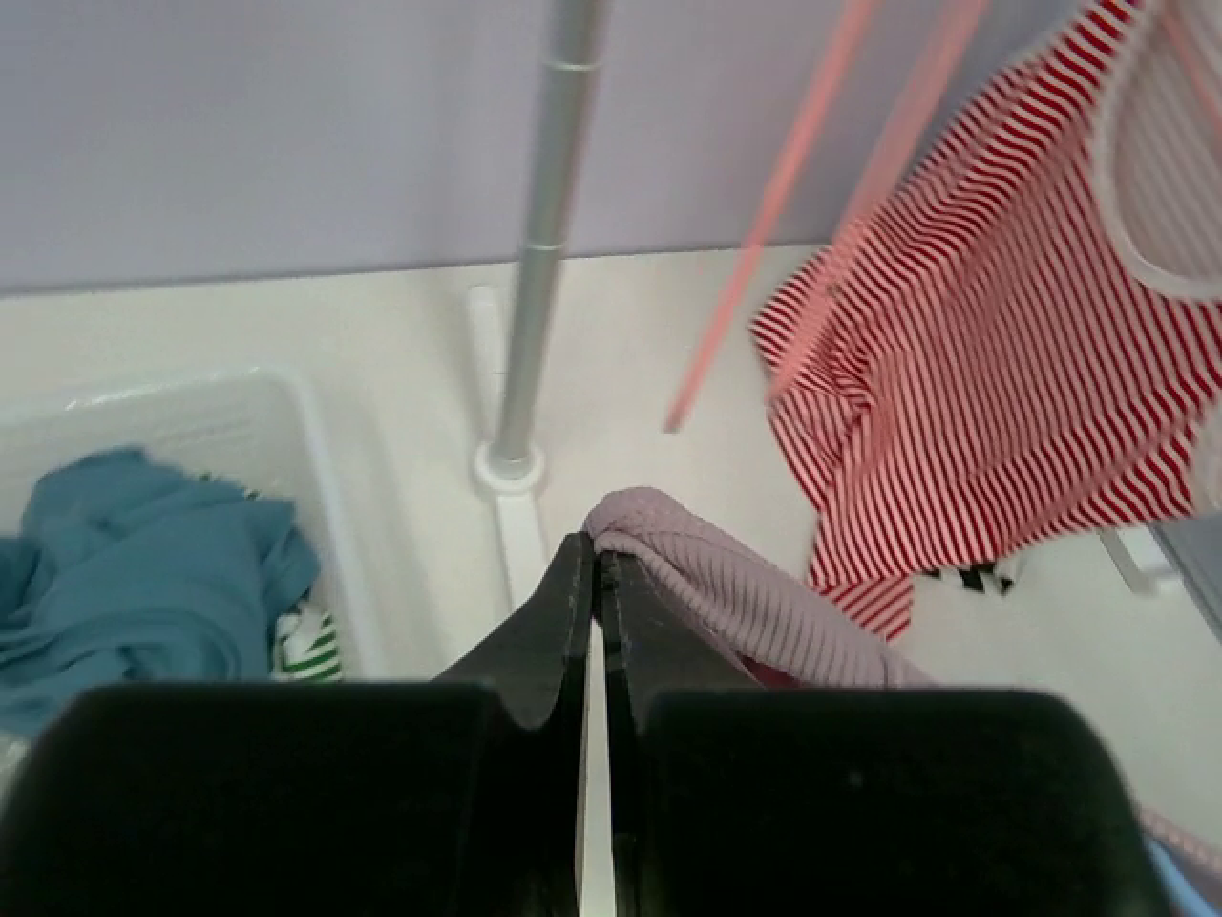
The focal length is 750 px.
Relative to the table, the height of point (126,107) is 0.18 meters.
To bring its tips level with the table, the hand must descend 0.39 meters.
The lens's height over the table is 0.53 meters.
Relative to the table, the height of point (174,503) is 0.10 meters.
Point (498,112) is 0.17 meters above the table.
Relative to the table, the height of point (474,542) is 0.00 meters.
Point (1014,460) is 0.09 meters above the table.
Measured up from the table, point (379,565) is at 0.00 meters.
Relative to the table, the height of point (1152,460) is 0.19 meters.
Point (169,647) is 0.10 meters above the table.
